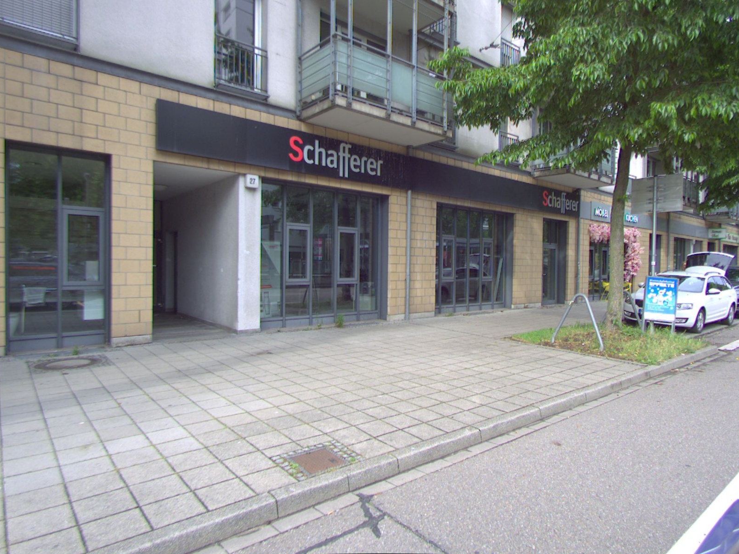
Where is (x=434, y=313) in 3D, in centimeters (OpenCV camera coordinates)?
(174, 93, 1211)

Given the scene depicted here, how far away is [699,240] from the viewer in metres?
26.8

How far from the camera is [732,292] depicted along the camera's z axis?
12547 mm

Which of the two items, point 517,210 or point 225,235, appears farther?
point 517,210

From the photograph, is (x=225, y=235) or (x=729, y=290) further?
(x=729, y=290)

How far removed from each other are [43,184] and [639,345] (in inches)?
504

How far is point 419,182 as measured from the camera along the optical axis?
11272 millimetres

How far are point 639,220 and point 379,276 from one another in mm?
14845

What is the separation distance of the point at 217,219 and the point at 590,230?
14038 mm

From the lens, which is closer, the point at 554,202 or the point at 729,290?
the point at 729,290

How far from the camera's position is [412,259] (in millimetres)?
11552

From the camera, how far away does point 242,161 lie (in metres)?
8.54

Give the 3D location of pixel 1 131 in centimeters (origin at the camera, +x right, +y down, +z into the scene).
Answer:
(-511, -195, 652)

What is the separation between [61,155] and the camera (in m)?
7.31

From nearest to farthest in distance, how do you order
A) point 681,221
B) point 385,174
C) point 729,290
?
point 385,174, point 729,290, point 681,221

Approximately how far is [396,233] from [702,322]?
7.86m

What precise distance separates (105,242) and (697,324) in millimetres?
12988

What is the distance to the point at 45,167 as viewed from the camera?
8.62 metres

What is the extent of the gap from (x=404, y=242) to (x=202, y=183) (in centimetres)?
481

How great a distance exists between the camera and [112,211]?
7.40 m

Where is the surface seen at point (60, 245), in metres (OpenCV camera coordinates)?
(-4.82, -0.47, 7.32)

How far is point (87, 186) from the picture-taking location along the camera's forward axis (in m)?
9.87

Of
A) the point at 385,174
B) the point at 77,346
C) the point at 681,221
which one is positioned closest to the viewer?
the point at 77,346
